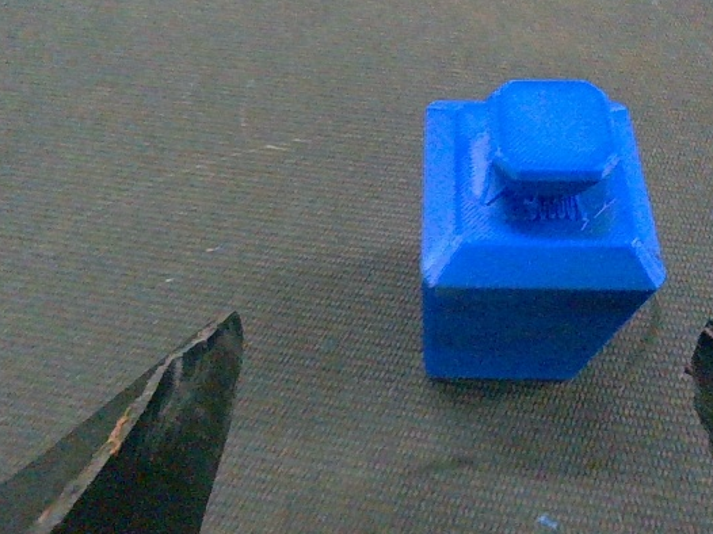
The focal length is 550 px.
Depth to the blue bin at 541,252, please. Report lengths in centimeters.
9.8 cm
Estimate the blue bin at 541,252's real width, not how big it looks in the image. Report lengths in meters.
0.043 m
